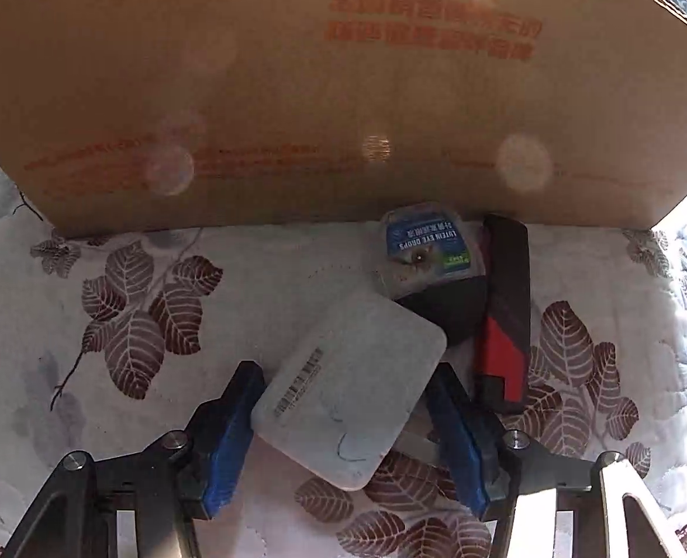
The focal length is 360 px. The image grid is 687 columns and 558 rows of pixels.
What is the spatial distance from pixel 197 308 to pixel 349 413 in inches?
2.77

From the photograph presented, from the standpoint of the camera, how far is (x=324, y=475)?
0.089 meters

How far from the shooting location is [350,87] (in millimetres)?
86

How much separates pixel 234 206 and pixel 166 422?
0.275 ft

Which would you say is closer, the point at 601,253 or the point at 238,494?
the point at 238,494

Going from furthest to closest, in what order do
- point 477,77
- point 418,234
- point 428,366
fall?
point 418,234
point 428,366
point 477,77

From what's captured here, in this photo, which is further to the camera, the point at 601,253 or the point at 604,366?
the point at 601,253

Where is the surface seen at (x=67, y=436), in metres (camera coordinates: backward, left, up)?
(-0.100, 0.108, -0.062)

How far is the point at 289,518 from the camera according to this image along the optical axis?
0.097 meters

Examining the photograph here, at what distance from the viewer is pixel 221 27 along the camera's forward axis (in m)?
0.065

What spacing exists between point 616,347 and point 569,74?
118mm

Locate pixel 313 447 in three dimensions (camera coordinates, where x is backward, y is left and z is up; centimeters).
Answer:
(-9.3, 0.8, -4.7)

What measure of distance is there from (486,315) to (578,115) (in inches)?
3.09

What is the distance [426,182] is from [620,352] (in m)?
0.117

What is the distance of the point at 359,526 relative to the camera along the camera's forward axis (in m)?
0.097

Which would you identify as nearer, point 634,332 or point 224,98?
point 224,98

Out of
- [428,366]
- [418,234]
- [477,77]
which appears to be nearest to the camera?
[477,77]

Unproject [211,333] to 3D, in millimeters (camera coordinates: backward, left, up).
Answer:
(-124, 48, -20)

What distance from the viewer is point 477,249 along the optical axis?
13.3cm

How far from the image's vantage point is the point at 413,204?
0.136 m

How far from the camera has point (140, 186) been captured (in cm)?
11.4

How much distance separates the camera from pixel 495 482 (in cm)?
6.8

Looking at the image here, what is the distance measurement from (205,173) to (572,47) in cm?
12.1
